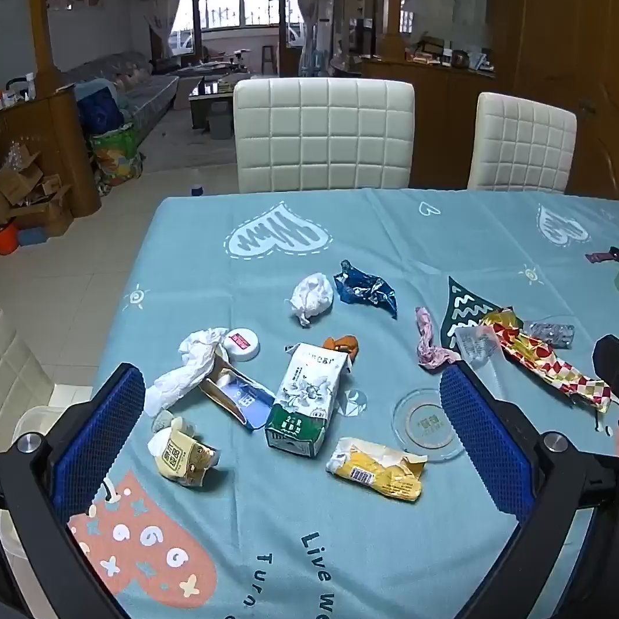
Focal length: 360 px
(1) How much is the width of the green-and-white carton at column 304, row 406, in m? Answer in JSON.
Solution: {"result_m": 0.053}
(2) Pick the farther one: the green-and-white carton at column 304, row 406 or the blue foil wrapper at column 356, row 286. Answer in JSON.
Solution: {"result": "blue foil wrapper"}
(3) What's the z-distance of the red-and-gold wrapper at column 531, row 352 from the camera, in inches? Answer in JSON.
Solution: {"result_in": 14.2}
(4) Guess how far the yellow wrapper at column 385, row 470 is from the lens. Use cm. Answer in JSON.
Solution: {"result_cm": 26.6}
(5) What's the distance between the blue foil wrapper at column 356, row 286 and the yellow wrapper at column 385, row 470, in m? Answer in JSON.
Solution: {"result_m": 0.239}
